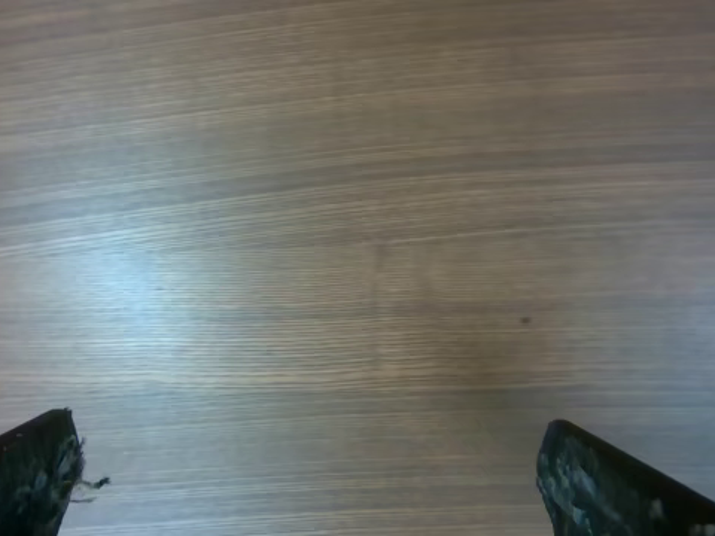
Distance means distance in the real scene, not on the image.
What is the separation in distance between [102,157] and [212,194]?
9.1 centimetres

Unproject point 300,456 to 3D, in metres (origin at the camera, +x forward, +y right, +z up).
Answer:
(0.335, -0.041, -0.132)

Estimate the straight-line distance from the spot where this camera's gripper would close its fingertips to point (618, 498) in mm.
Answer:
52

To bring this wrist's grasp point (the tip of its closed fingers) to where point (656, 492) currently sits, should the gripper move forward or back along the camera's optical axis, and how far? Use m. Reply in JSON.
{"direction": "back", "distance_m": 0.025}

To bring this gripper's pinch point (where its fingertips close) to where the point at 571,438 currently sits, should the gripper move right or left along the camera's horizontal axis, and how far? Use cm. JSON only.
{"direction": "right", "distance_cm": 4.7}

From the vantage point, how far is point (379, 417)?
0.338 meters

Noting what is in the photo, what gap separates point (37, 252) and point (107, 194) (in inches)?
2.71

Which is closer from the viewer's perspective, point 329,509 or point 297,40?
point 329,509

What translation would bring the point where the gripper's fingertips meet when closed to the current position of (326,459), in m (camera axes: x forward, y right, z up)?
(0.240, -0.012, -0.100)

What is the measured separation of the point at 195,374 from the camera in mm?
337

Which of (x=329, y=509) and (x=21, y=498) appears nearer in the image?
(x=21, y=498)

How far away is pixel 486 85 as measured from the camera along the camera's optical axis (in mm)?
358

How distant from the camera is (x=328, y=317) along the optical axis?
34.2 cm

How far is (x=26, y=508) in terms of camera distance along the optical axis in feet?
0.252

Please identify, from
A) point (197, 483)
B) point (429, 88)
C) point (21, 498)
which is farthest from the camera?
point (429, 88)

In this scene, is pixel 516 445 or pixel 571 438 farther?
pixel 516 445

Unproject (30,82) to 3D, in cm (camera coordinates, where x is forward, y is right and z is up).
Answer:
(35.1, -25.4, 14.4)

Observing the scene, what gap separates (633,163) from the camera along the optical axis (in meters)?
0.356

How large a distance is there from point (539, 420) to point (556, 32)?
27.7 cm

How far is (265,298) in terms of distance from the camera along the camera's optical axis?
13.49 inches

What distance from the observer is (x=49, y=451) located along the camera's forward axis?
8.0 centimetres

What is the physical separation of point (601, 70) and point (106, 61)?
367mm

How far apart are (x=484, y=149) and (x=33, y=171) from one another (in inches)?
13.29

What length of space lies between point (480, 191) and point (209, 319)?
214 mm

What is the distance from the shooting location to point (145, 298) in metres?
0.341

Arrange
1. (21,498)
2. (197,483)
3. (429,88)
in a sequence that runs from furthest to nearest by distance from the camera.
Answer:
(429,88)
(197,483)
(21,498)

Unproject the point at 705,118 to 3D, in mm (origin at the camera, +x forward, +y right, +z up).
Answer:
(359, 243, 105)
